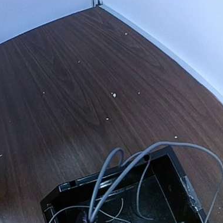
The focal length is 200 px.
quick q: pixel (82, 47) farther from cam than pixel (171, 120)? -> yep
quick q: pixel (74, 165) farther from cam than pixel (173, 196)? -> yep
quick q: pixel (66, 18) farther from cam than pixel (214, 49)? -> yep
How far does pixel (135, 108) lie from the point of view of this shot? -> 36.5 cm
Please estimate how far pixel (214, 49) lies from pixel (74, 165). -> 34.5 cm
